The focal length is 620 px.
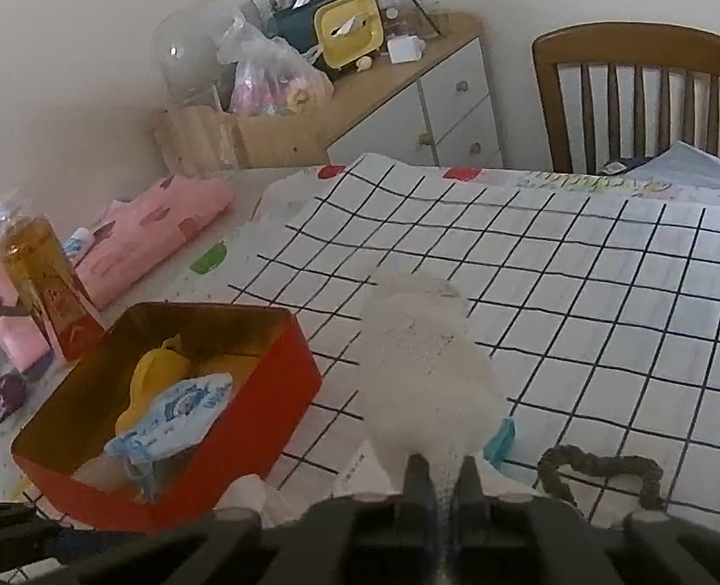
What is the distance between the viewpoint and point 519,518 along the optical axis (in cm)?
9.2

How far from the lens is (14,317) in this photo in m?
0.679

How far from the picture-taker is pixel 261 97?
915 mm

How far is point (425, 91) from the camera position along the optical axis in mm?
1055

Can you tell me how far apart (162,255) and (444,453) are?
2.149 ft

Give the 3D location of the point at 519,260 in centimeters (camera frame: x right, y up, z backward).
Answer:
(13.6, 2.8, -52.3)

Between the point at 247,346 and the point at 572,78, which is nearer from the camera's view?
the point at 247,346

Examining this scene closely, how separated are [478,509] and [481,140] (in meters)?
1.237

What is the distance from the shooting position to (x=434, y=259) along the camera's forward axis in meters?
0.563

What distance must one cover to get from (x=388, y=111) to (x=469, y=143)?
29.9 cm

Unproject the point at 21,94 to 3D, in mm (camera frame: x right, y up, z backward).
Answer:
(-510, 293, -796)

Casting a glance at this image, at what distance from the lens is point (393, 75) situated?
1038mm

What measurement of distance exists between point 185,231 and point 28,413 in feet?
0.962

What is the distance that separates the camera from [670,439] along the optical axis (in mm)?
332

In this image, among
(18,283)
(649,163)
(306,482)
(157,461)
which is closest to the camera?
(157,461)

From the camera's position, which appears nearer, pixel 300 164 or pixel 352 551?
pixel 352 551

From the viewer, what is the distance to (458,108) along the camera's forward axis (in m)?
1.162

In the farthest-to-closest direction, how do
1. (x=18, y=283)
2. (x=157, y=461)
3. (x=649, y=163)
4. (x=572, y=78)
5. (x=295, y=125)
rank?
(x=572, y=78)
(x=649, y=163)
(x=295, y=125)
(x=18, y=283)
(x=157, y=461)

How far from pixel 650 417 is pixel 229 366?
12.97 inches

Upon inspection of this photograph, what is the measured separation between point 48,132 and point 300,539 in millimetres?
939

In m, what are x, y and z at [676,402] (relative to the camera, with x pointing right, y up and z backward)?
(0.198, -0.069, -0.352)

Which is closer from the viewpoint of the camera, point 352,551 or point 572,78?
point 352,551

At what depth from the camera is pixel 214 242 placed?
73.1cm
